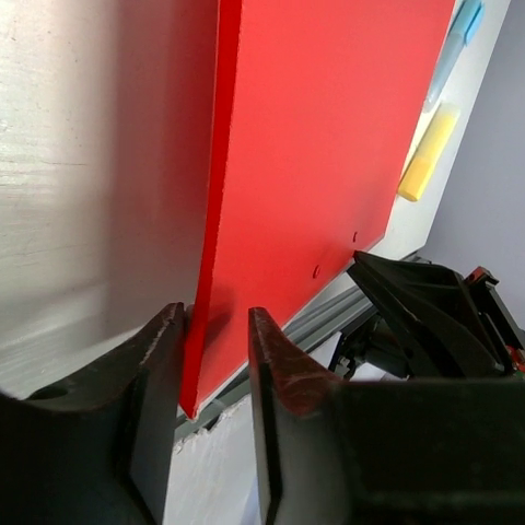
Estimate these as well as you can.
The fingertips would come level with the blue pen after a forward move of 33.6 centimetres.
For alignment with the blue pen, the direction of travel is right.
